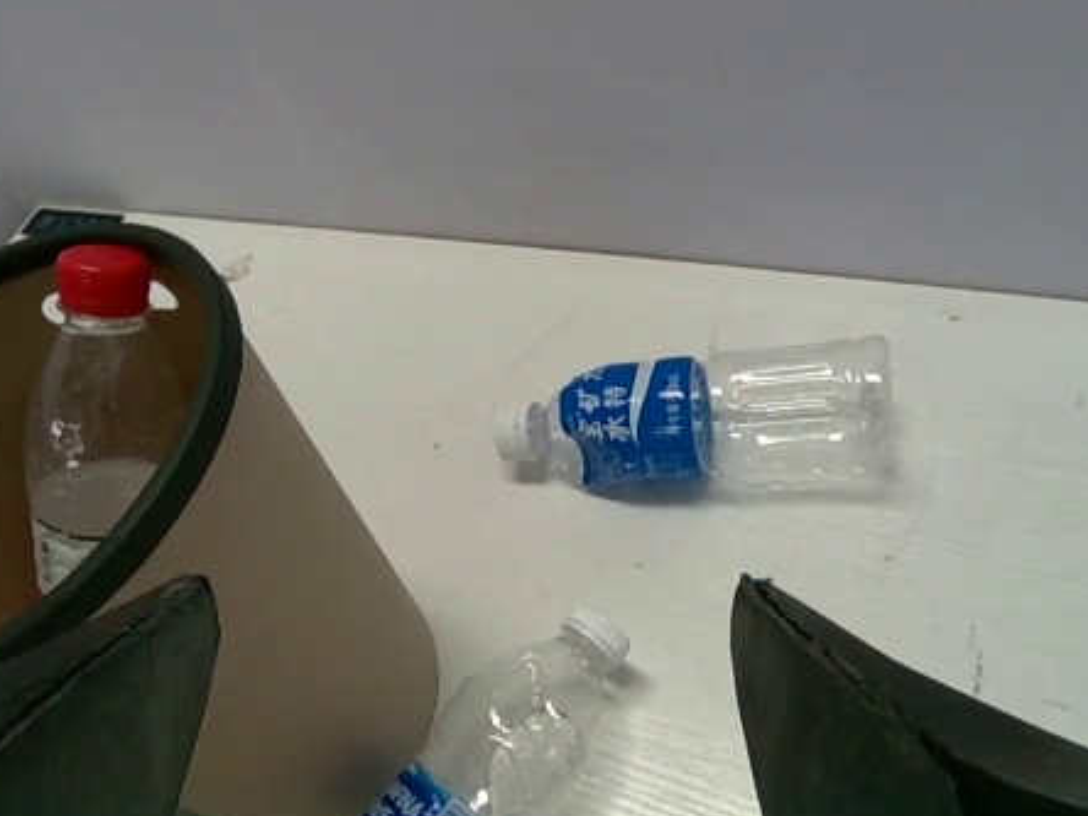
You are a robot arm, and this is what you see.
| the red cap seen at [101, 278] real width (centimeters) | 3 |
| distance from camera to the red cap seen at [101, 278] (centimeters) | 34 |
